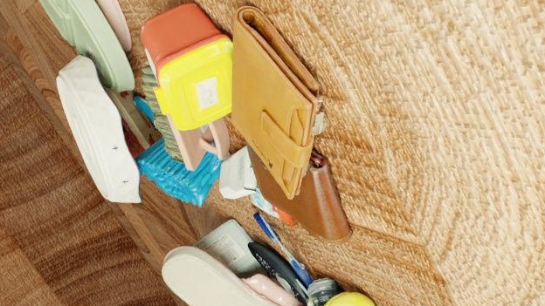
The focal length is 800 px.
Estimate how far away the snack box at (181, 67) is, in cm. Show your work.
Endpoints: (188, 3), (187, 130)
Actual span ~ 11.6 cm
Apparent span = sqrt((188 - 187)**2 + (130 - 3)**2) = 127 px
Depth = focal length * actual span / apparent span = 800 * 11.6 / 127 = 73.1 cm
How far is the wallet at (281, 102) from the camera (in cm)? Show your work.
Endpoints: (246, 5), (290, 199)
Actual span ~ 16.1 cm
Apparent span = sqrt((290 - 246)**2 + (199 - 5)**2) = 199 px
Depth = focal length * actual span / apparent span = 800 * 16.1 / 199 = 64.7 cm
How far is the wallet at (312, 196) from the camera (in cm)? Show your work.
Endpoints: (248, 148), (350, 236)
Actual span ~ 12.6 cm
Apparent span = sqrt((350 - 248)**2 + (236 - 148)**2) = 135 px
Depth = focal length * actual span / apparent span = 800 * 12.6 / 135 = 74.7 cm
